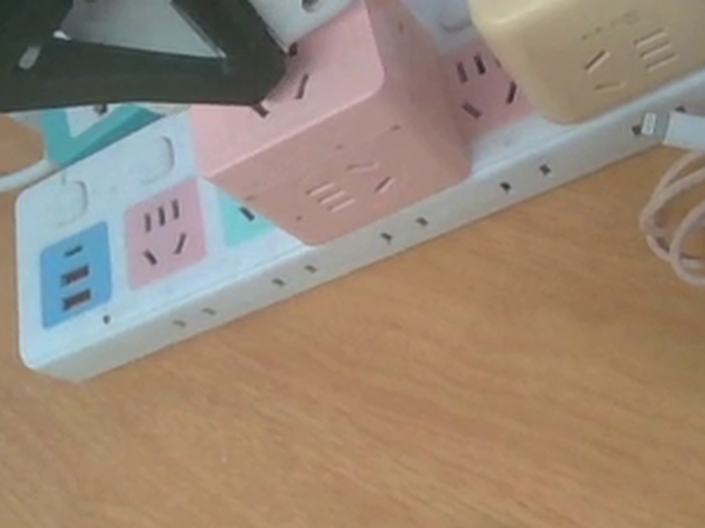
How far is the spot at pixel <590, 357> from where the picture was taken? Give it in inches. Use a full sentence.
Seen from the camera, the spot at pixel <590, 357> lies at a depth of 10.8 inches.
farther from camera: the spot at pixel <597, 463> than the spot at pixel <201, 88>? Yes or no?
Yes
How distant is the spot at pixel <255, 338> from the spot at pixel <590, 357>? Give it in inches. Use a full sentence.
The real-world distance between the spot at pixel <590, 357> and the spot at pixel <255, 338> is approximately 4.7 inches.
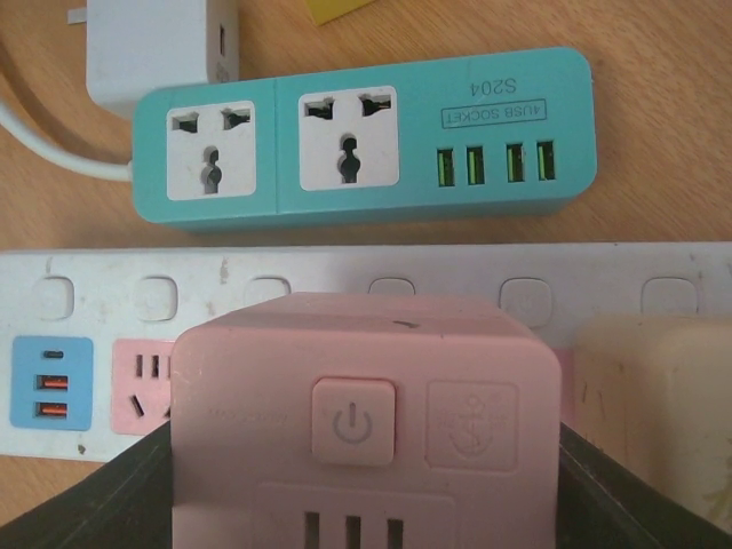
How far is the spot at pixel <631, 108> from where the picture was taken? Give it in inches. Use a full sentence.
Seen from the camera, the spot at pixel <631, 108> lies at a depth of 6.5 inches.
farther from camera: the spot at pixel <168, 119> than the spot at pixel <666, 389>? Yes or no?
Yes
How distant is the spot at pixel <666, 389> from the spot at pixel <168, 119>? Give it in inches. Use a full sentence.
The real-world distance between the spot at pixel <168, 119> and the spot at pixel <666, 389> is approximately 6.5 inches.
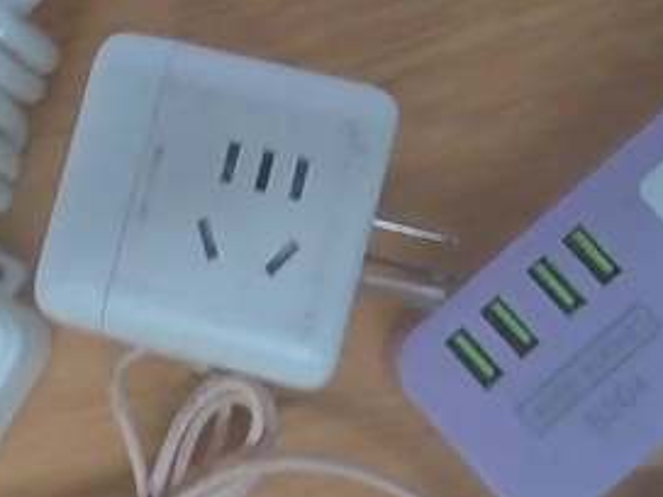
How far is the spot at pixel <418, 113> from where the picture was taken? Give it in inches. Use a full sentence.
Seen from the camera, the spot at pixel <418, 113> lies at a depth of 9.1 inches.
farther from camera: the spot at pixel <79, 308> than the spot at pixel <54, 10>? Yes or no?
No
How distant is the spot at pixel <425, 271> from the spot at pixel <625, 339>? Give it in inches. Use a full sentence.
The real-world distance between the spot at pixel <625, 339> and the spot at pixel <425, 271> is approximately 1.9 inches.
